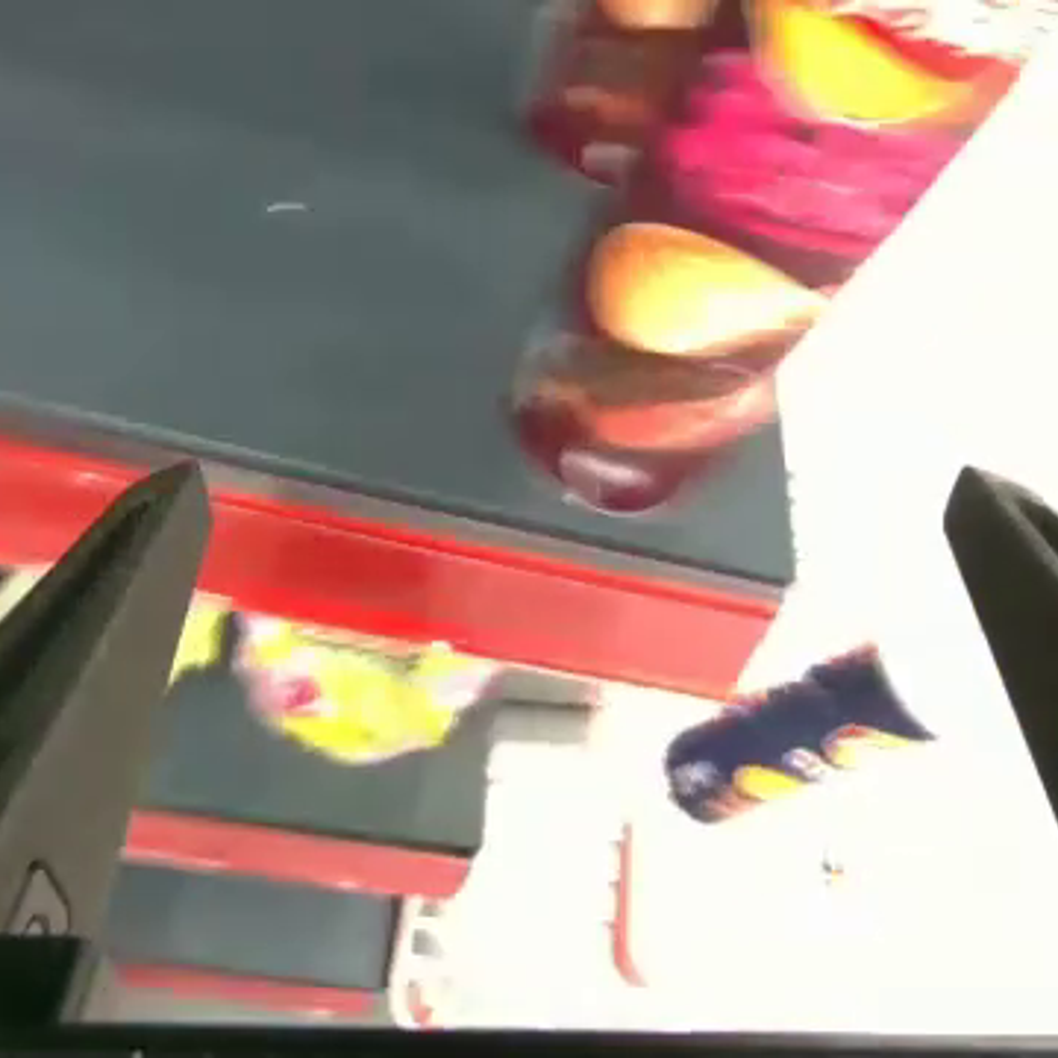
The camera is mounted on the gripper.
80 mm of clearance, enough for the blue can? Yes.
